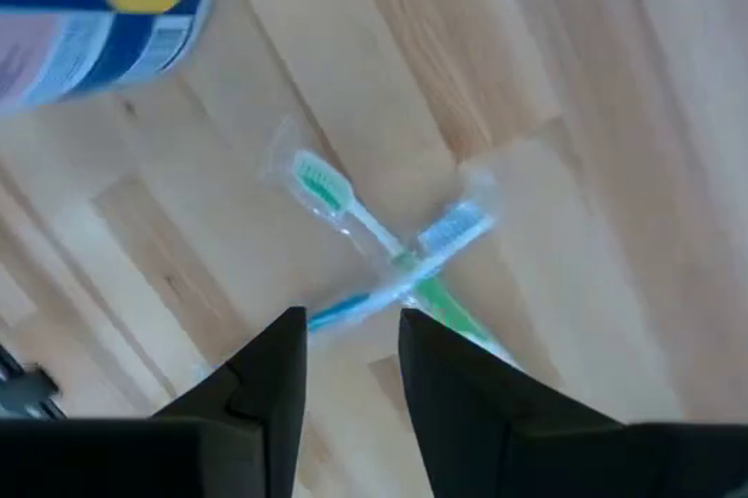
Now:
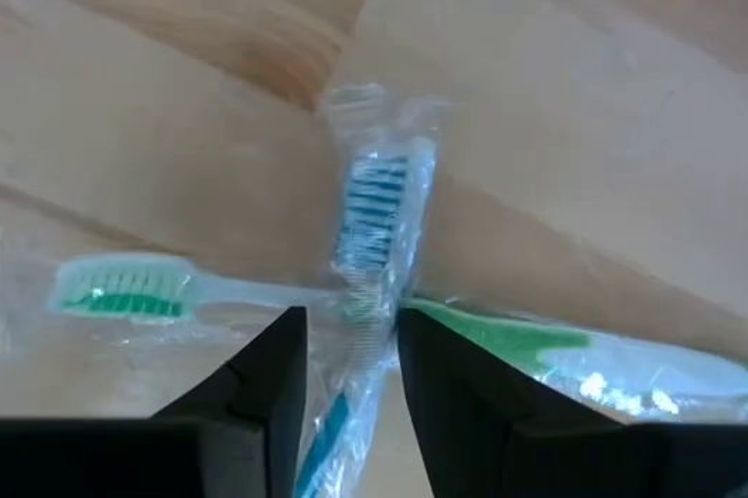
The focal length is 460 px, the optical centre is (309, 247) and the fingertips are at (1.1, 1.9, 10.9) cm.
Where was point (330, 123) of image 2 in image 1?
[462, 175]
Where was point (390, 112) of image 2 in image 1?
[488, 196]
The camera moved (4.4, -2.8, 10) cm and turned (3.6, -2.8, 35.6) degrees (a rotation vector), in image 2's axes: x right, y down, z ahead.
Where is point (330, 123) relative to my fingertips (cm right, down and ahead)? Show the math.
In image 1: (462, 175)
Lens distortion: small
With the camera's turn undone = (462, 175) rotated by (-3.6, 2.8, -35.6) degrees = (421, 120)
Parallax in x = 421 - 330 = 91 px
Pixels from centre = 421 - 309 = 112 px
Depth = (focal length × move right - pixels from centre × move ahead) / parallax = (460 × 4.4 - 112 × 10) / 91 = (2024 - 1120) / 91 = 904 / 91 = 9.9 cm
Right of the camera = (x - centre x) × depth / focal length = (330 - 309) × 9.9 / 460 = 0.5 cm
Down from the camera = (y - centre y) × depth / focal length = (123 - 247) × 9.9 / 460 = -2.7 cm
From the fingertips = (right, down, depth) - fingertips = (0.5, -2.7, 9.9) - (1.1, 1.9, 10.9) = (-0.6, -4.6, -1.0) cm
Between the fingers? no
